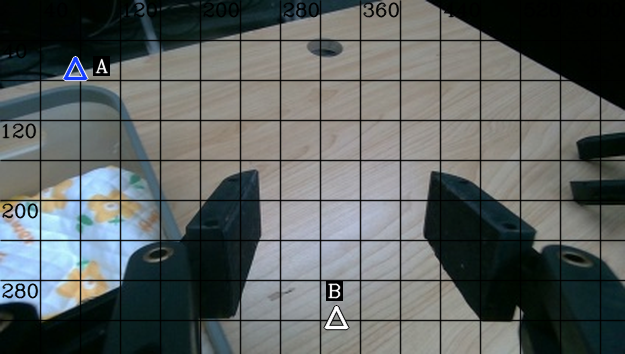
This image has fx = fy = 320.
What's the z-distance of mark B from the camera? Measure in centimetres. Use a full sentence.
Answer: From the lens, mark B is about 22.0 cm away.
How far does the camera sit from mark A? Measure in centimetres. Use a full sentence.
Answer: The estimated depth of mark A from the camera is 143.1 cm.
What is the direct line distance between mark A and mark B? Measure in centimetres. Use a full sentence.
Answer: Mark A and mark B sit about 172.9 cm from each other.
